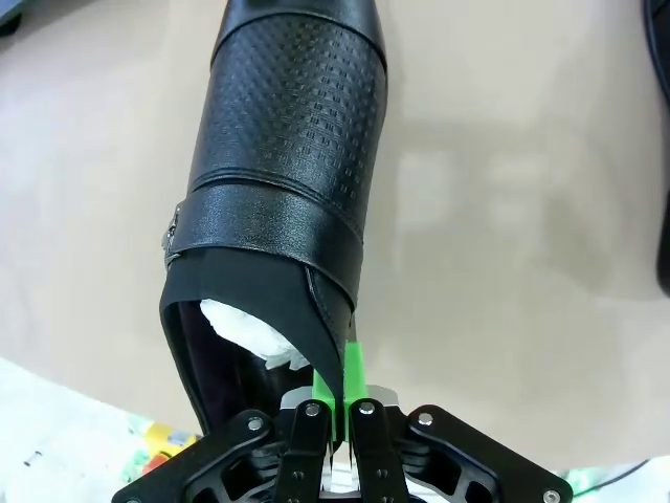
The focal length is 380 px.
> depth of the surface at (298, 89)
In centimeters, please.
Maybe 11.5 centimeters.
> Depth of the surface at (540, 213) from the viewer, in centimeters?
Depth: 20.4 centimeters.
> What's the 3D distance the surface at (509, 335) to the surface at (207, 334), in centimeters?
roughly 18.6 centimeters
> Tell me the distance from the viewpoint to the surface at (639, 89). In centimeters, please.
Roughly 16.7 centimeters.
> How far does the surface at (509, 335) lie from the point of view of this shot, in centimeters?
Somewhere near 22.7 centimeters.
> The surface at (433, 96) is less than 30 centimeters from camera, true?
yes
